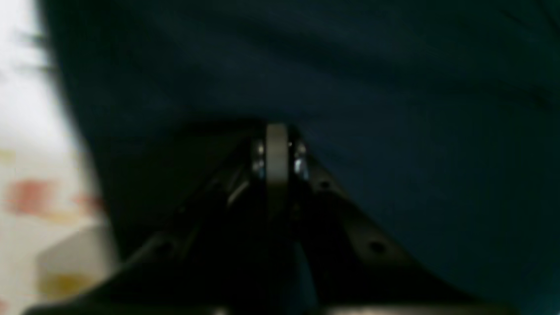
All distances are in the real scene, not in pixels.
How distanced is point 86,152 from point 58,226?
2.7 cm

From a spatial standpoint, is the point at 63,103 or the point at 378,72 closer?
the point at 63,103

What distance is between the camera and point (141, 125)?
0.108 metres

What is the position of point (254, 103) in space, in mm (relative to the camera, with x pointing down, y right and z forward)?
(-24, -11, 118)

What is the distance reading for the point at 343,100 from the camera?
13.1 centimetres

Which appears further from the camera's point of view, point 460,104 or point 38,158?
point 460,104

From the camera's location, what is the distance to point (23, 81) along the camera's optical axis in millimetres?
90

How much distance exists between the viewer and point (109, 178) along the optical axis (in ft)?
0.323

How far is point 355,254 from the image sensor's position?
6.2 cm

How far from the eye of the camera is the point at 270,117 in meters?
0.119

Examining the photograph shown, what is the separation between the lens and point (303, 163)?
0.315ft

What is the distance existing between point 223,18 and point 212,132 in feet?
0.165

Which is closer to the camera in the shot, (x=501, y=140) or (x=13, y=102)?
(x=13, y=102)

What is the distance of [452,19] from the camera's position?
5.70 inches

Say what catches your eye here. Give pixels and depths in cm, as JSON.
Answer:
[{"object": "shirt", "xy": [169, 77], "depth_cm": 11.4}, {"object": "dark cloth", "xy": [372, 67], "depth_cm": 13.5}]

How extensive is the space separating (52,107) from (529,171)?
0.748 feet

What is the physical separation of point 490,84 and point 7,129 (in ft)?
0.710

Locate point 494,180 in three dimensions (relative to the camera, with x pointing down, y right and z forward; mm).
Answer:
(12, 116, 147)
